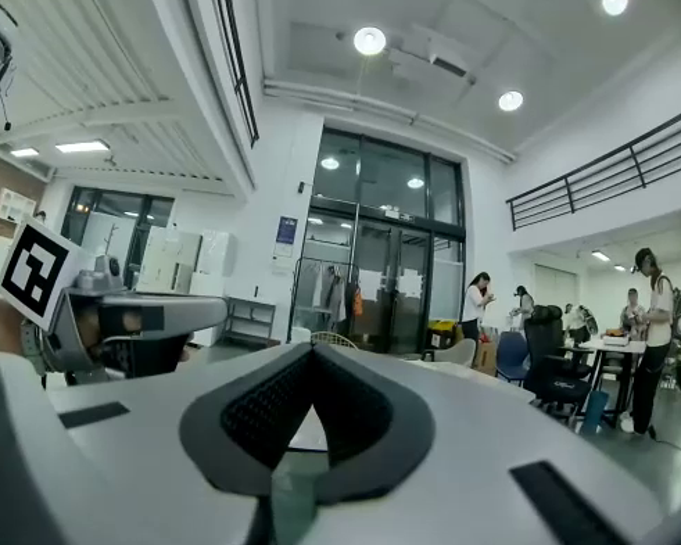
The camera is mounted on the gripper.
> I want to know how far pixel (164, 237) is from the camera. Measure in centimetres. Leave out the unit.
248.2
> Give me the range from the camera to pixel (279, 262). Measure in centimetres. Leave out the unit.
325.6
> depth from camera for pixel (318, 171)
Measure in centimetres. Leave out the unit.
376.7
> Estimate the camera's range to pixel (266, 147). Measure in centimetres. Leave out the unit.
326.3
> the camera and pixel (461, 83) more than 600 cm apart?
no
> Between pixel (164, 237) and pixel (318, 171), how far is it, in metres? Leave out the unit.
2.967
